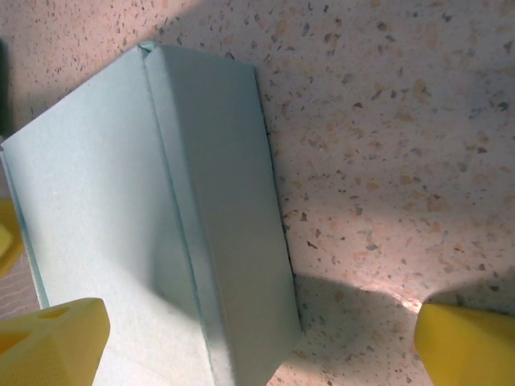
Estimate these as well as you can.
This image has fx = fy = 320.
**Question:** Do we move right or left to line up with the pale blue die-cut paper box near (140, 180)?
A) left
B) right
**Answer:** A

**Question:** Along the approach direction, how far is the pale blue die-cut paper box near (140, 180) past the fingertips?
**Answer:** 1.5 cm.

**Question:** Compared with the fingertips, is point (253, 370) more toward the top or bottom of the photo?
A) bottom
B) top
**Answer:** A

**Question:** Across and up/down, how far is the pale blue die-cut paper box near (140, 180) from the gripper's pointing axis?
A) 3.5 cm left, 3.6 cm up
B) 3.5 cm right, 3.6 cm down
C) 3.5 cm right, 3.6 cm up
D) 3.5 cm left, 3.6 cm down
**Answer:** A

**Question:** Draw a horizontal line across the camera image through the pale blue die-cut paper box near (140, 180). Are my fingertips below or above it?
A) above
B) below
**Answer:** B

